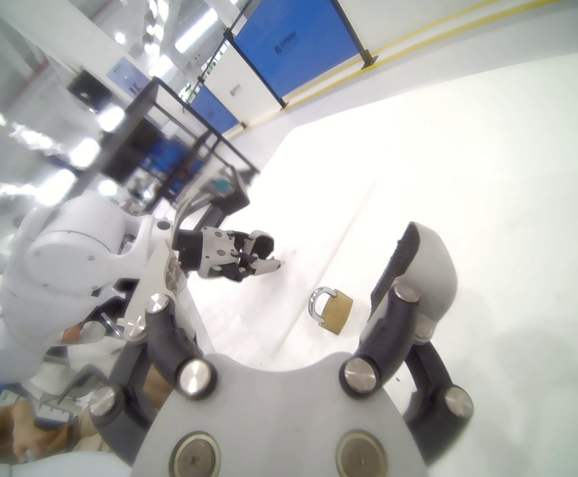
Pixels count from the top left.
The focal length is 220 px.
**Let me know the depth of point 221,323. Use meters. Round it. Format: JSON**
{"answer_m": 0.41}

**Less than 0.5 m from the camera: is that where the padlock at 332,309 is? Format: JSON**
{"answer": true}

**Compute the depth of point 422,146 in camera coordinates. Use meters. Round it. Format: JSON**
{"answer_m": 0.30}

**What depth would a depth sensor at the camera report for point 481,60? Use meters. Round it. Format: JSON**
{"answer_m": 1.11}

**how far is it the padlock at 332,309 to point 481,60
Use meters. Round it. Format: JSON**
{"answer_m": 1.69}

